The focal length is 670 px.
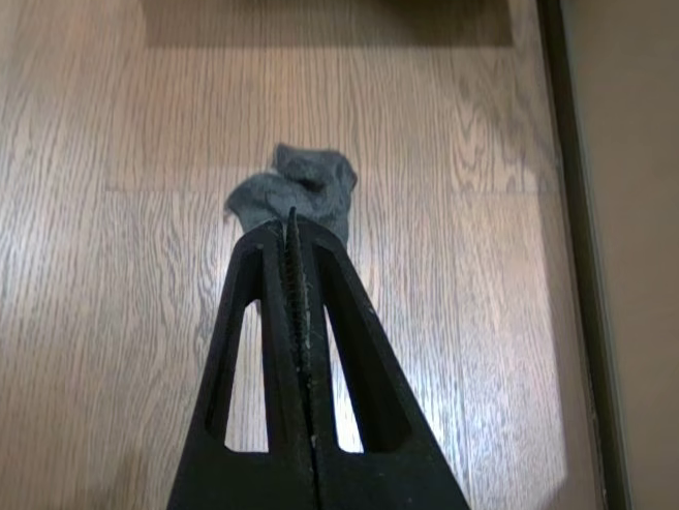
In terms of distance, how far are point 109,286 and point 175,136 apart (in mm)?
188

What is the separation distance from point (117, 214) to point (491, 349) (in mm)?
418

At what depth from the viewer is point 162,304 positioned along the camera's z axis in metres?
0.681

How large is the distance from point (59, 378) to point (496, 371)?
44.2 cm

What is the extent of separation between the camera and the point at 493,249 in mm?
745

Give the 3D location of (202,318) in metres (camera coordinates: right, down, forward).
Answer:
(-0.144, 0.064, 0.678)

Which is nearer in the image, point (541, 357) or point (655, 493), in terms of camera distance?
point (655, 493)

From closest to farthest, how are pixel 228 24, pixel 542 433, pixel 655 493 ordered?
pixel 655 493
pixel 542 433
pixel 228 24

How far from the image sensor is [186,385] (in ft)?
2.167

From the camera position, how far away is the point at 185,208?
0.715 meters

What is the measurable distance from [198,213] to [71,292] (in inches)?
6.31

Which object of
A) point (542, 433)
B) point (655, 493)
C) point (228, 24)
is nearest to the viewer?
point (655, 493)

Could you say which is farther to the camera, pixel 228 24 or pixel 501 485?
pixel 228 24

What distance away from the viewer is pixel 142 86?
756mm

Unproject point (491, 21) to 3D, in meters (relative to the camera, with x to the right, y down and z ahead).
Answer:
(0.176, -0.280, 0.838)

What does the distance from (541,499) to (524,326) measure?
0.168m

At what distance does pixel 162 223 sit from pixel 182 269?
57 mm

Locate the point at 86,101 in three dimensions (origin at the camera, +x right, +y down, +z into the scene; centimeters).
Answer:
(-29.5, -18.0, 74.2)

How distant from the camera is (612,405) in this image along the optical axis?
66.5 centimetres

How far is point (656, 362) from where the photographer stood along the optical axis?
1.976 feet

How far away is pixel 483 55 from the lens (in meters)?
0.821

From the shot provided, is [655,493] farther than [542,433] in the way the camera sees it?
No

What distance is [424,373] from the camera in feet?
2.263
